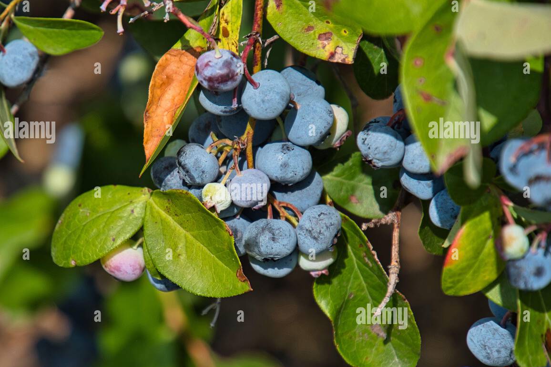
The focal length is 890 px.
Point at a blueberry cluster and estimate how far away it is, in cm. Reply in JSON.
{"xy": [270, 168], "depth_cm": 22.2}
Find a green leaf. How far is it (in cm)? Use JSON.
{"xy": [362, 299], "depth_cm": 24.0}
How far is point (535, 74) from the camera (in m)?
0.20
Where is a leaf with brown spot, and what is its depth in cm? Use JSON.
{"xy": [173, 87], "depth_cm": 22.2}
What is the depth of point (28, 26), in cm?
24.0
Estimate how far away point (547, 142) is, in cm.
19.1
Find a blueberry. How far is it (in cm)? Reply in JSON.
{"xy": [240, 125], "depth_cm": 22.9}
